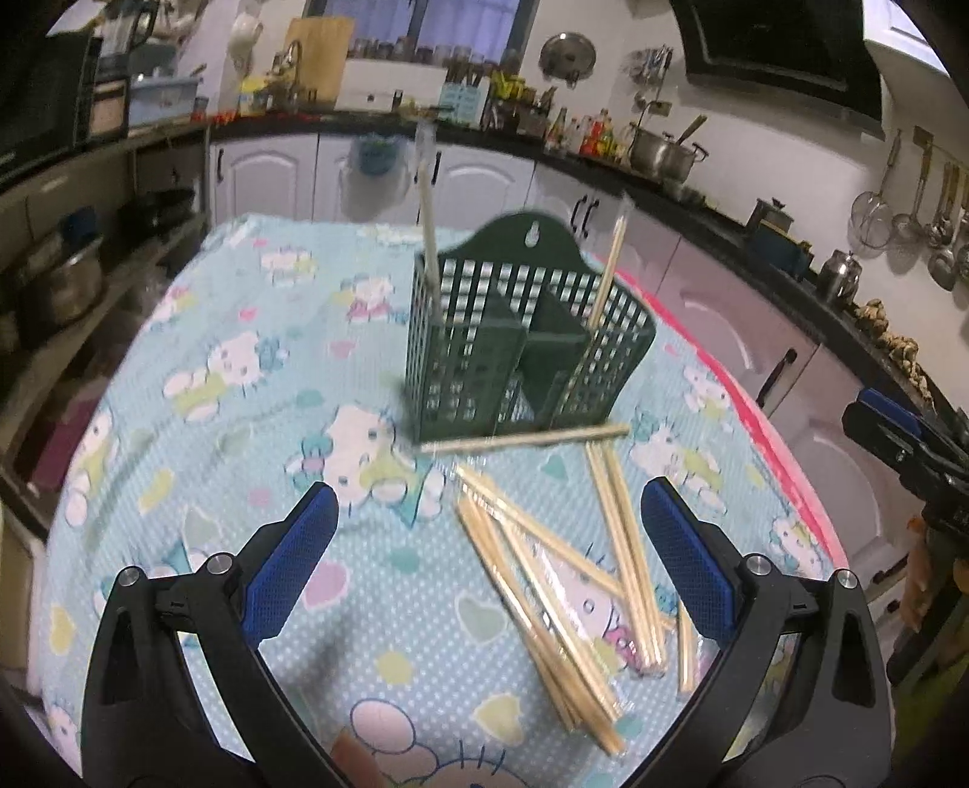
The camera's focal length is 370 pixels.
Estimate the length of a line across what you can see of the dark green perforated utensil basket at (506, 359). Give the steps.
Actual size ~ 17.1 cm
Edge pixels: (515, 213), (537, 430)
Size in the image = sqrt((537 - 515)**2 + (430 - 213)**2) = 218 px
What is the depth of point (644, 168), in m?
1.009
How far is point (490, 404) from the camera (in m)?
0.270
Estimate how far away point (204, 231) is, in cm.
101.5
